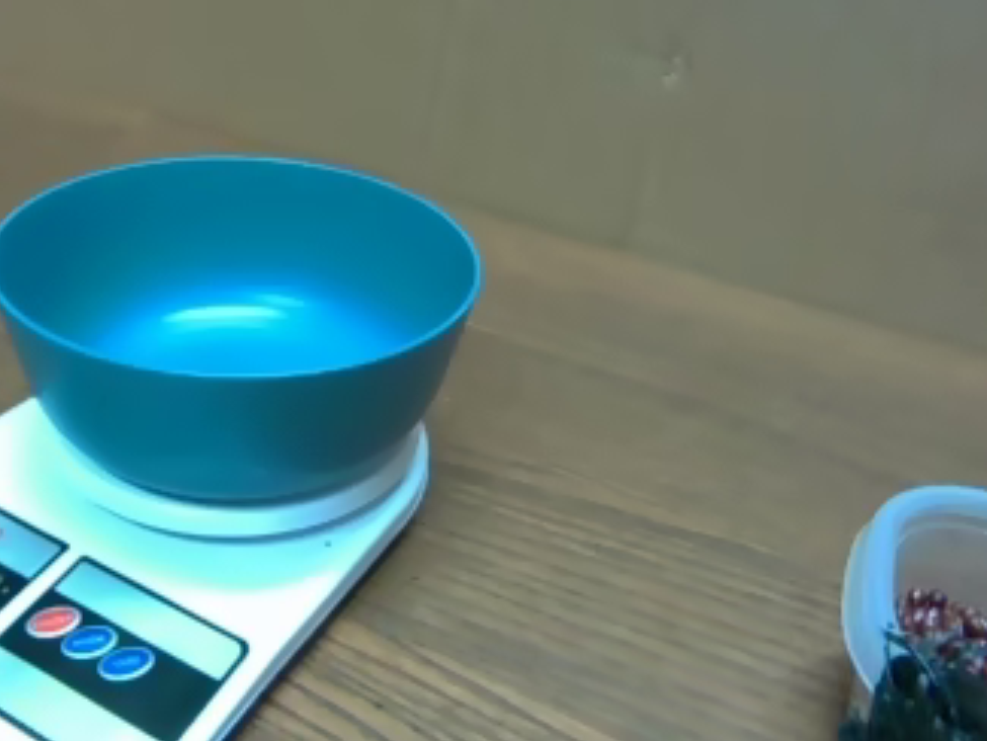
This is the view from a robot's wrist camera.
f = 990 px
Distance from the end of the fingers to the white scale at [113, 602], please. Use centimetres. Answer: Around 23.1 centimetres to the white scale at [113, 602].
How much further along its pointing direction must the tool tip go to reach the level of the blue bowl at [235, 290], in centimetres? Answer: About 31.9 centimetres, forward only.
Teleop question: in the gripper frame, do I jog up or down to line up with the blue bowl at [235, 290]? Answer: The gripper should go down.
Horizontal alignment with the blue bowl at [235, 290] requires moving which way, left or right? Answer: Left, as far as I can tell.
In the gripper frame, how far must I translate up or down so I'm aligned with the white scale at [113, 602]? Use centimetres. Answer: The gripper should go 12.9 centimetres down.
